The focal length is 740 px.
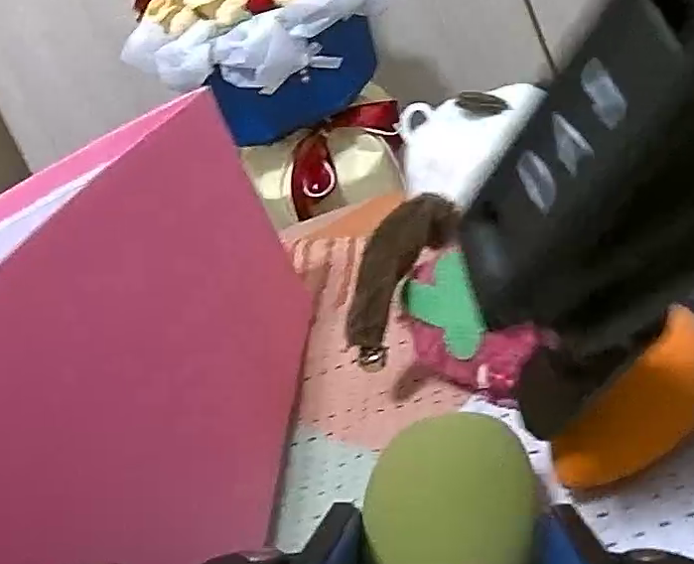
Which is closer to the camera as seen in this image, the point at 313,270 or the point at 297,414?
the point at 297,414

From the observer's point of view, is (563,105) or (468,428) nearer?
(563,105)

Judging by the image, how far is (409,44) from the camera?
3.020 feet

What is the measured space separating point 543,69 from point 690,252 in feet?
2.998

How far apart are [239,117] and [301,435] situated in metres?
0.510

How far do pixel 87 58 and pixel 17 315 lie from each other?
87.8cm

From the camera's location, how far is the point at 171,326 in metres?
0.195

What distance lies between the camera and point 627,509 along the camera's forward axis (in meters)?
0.158

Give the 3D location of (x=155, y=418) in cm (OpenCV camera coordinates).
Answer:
(-4.6, 3.2, 17.1)

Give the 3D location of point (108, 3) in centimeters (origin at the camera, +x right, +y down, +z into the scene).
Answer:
(-31.7, -36.4, 88.6)

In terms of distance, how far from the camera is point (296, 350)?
11.29 inches

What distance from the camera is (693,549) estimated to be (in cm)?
13.9

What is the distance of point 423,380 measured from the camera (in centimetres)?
24.6

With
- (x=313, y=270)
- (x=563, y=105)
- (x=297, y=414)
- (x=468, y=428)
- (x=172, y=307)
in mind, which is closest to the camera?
(x=563, y=105)

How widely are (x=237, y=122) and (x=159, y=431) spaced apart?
0.577 meters

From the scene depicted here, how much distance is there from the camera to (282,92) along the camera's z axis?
69.1cm

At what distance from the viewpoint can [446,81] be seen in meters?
0.939
